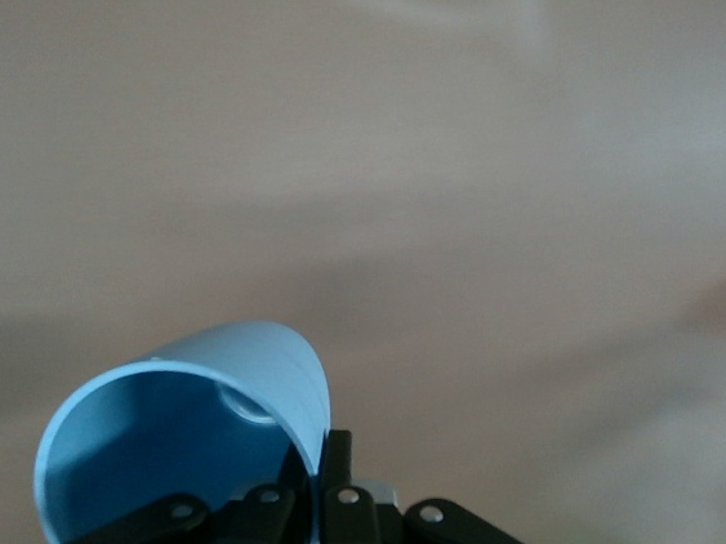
1. Compare the depth of the surface at (565, 10) and the surface at (503, 536). Which is farther?
surface at (565, 10)
2. Any idea how far the surface at (588, 315) is from the surface at (124, 289)? In m, please. Number only.
0.528
3. depth from camera for the surface at (588, 315)
In m, please. Number only.
0.624
4. Give me the depth of the surface at (653, 261). In m, please. Number only.
0.680
5. The surface at (579, 387) further away than the surface at (715, 228)? Reply YES or NO.
NO
6. Tell me if the surface at (124, 289) is beyond 0.2 meters from the camera. Reply YES or NO.
YES
